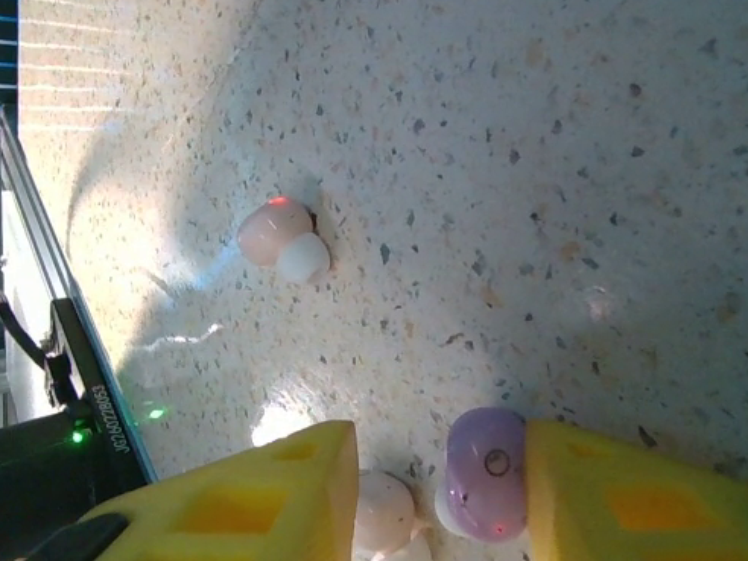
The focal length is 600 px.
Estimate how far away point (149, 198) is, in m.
0.235
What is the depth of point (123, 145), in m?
0.252
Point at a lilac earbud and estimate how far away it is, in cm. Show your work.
Position in the image: (484, 497)
Opposite edges: (481, 408), (481, 540)
Span in pixels = 540 - 408 = 132 px
Real span ≈ 2.1 cm
Depth = focal length · real span / span in pixels = 600 · 2.1 / 132 = 9.5 cm
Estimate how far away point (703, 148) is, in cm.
7.7
